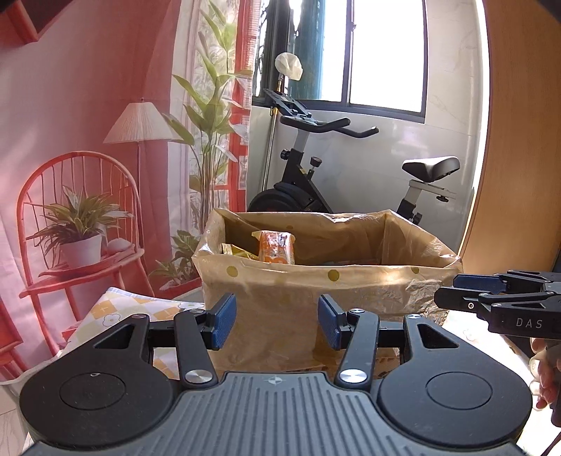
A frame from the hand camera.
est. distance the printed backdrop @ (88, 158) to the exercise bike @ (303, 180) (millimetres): 940
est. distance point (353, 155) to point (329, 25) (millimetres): 985
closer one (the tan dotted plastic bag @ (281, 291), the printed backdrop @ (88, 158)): tan dotted plastic bag
